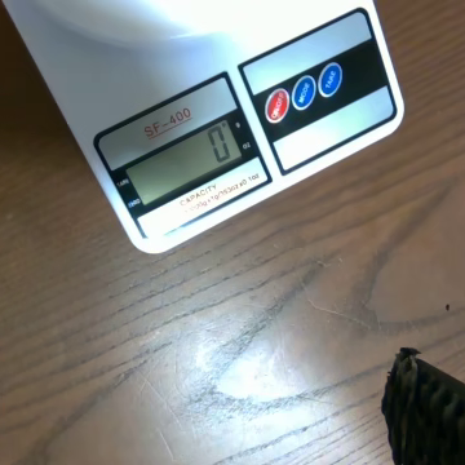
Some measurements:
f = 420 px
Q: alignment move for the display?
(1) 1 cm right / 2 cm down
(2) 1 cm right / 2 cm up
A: 2
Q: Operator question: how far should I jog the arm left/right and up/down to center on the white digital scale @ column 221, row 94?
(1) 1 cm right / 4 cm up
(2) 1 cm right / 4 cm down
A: 1
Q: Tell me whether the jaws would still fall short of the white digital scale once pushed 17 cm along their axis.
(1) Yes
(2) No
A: 2
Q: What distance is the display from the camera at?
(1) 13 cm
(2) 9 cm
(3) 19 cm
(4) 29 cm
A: 3
